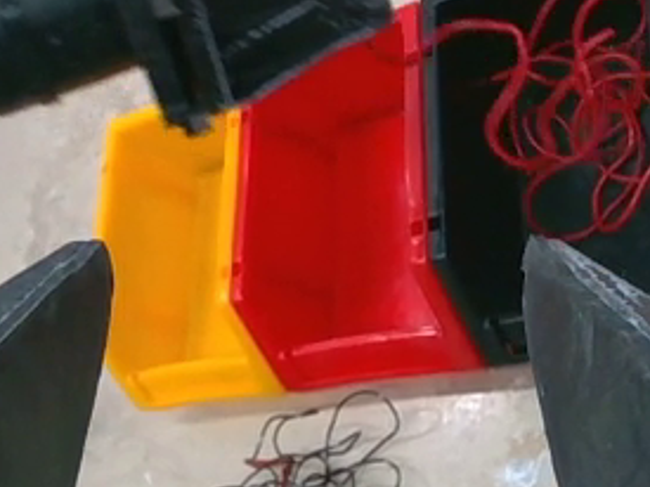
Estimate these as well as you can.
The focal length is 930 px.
distance from camera to the surface at [594, 287]? [inches] Leave out the unit.

5

what depth is the surface at [102, 29] at
[inches] Leave out the unit.

12

Give me the range from the camera to the surface at [301, 341]. [inches] Leave out the unit.

20

How far is the surface at [310, 372] from the surface at [464, 24]? [inches] Leave out the unit.

8

Give me the range from the camera to the surface at [320, 348]. [inches] Leave out the unit.

19

Along the viewing direction, how far away is the surface at [464, 24]? [inches] Leave out the unit.

18

